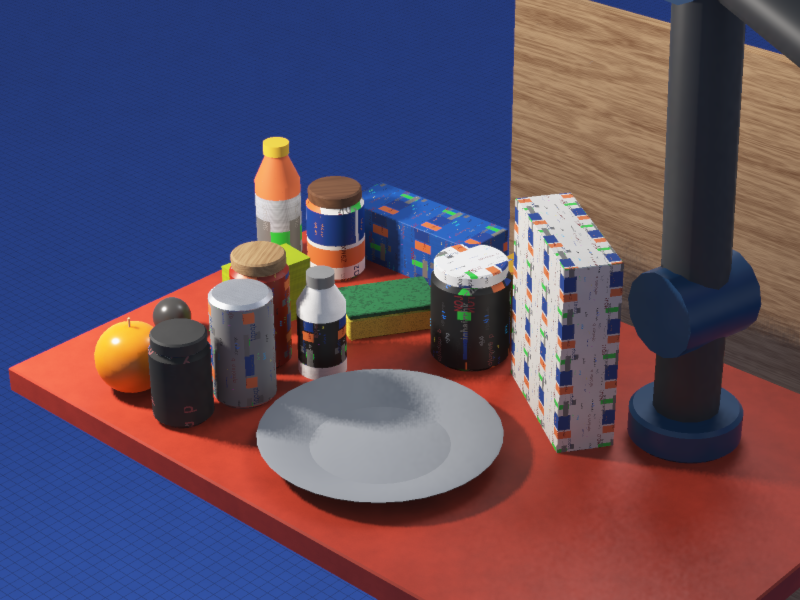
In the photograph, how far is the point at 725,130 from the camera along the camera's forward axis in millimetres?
1683

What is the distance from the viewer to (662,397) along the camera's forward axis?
182.4 cm

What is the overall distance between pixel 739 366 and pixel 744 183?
0.259 metres

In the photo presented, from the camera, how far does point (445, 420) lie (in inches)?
74.03

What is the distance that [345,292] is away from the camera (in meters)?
2.068

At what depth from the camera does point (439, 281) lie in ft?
6.384

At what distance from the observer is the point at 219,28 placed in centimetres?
505.7

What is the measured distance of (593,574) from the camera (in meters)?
1.663

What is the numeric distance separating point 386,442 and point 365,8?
348.1cm

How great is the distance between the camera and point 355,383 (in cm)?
192.9

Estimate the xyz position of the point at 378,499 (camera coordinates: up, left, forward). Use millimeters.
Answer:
(-187, 20, 1737)

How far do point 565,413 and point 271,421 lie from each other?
0.295 metres

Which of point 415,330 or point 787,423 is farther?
point 415,330

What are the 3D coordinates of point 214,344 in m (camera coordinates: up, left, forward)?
(-0.045, 0.189, 1.888)

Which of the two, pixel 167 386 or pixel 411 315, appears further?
pixel 411 315

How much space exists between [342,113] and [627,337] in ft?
8.420

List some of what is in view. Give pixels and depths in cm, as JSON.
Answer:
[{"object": "box", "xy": [566, 321], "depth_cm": 176.6}]

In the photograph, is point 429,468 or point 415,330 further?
point 415,330
